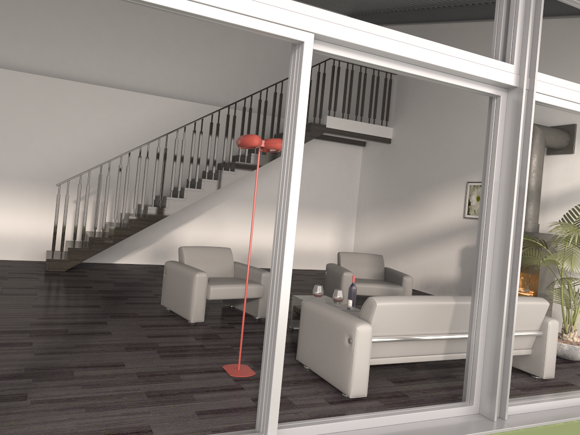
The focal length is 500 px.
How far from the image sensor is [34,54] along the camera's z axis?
8.95 metres

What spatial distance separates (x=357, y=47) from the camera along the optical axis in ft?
9.27

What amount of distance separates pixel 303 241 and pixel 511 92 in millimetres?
7186

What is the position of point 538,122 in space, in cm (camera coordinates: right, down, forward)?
(345, -105, 695)

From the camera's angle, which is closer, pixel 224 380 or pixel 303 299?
pixel 224 380

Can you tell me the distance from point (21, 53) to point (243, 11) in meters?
7.98

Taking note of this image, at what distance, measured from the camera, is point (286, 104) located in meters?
2.76

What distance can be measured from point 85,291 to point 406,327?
13.7ft

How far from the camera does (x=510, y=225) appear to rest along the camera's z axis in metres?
3.29

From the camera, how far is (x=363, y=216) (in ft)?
34.6

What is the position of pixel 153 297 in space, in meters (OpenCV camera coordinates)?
(-1.68, 1.23, 6.19)

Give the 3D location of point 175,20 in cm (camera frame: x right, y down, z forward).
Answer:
(-229, -354, 1001)

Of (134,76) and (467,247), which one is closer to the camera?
(467,247)

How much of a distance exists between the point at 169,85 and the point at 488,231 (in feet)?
26.2

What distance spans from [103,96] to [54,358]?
5808mm

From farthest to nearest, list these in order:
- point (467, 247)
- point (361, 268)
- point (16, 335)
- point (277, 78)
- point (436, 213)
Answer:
1. point (277, 78)
2. point (436, 213)
3. point (467, 247)
4. point (361, 268)
5. point (16, 335)

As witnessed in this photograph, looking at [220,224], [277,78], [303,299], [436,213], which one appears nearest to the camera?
[303,299]

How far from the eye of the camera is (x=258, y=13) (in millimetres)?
2517

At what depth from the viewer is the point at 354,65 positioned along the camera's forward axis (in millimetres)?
11417

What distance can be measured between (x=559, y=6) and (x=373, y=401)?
19.9ft

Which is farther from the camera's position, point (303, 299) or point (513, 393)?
point (303, 299)

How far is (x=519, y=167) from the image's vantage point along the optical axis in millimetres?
3366

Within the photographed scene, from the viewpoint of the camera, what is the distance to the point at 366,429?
2.97 metres
